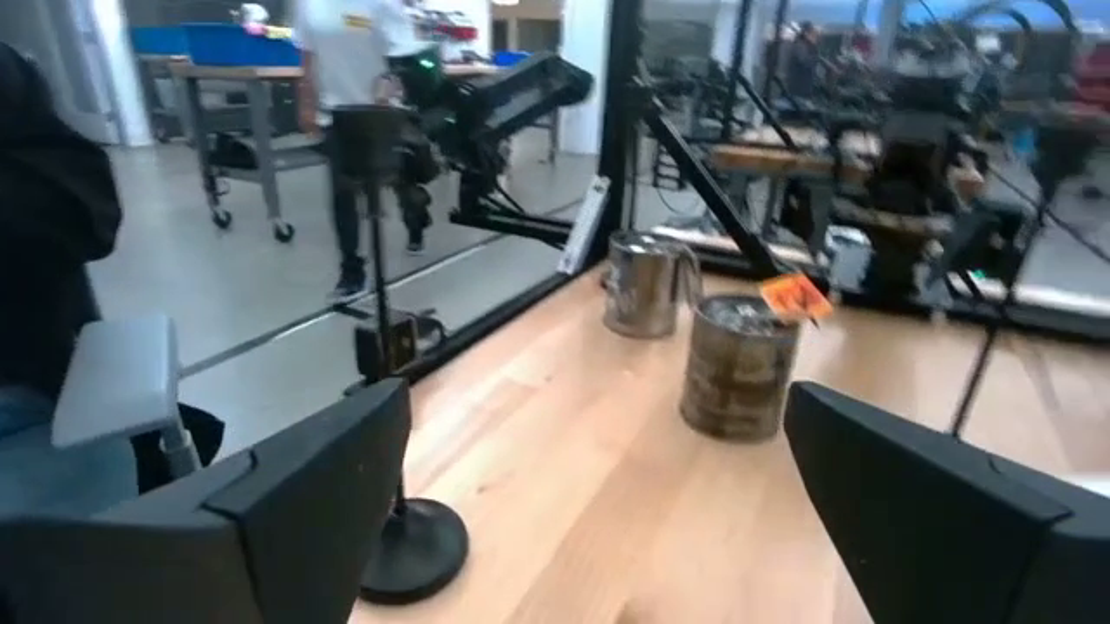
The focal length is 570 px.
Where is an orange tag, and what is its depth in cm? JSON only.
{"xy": [795, 300], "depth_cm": 41.3}
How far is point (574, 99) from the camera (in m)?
1.012
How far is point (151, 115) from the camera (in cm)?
486.3
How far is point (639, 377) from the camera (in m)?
0.498
